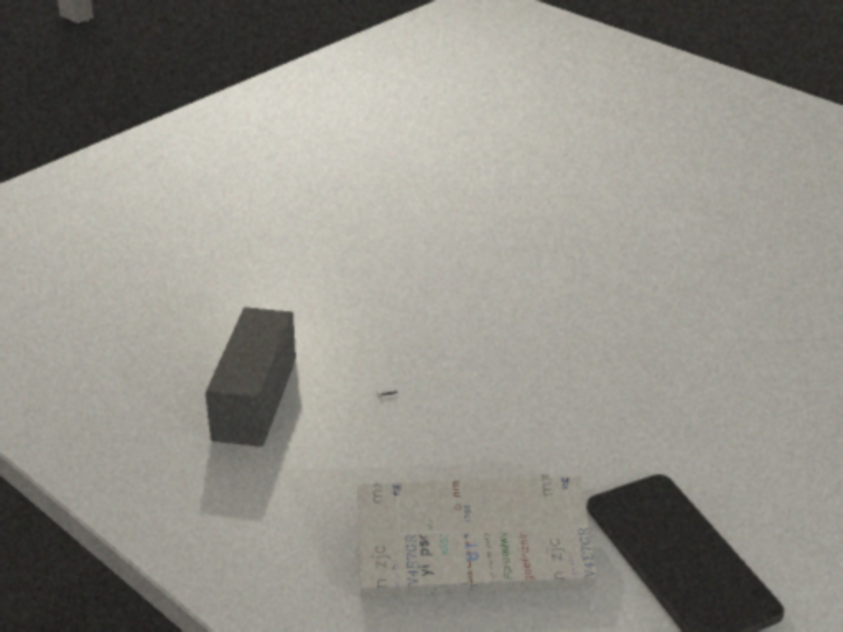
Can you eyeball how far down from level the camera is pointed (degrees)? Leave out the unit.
37
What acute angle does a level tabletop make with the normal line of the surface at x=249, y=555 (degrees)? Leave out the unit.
90
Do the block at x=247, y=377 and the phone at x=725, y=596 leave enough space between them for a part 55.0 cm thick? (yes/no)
no
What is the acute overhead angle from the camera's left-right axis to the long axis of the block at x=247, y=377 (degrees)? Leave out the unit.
81
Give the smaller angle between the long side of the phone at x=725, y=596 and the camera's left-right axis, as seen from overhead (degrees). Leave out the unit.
65
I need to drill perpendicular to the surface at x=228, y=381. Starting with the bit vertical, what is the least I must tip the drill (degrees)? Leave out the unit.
0
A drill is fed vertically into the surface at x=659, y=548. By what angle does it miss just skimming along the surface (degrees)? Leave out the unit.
90
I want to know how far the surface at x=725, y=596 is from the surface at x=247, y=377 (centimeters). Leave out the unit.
39.1
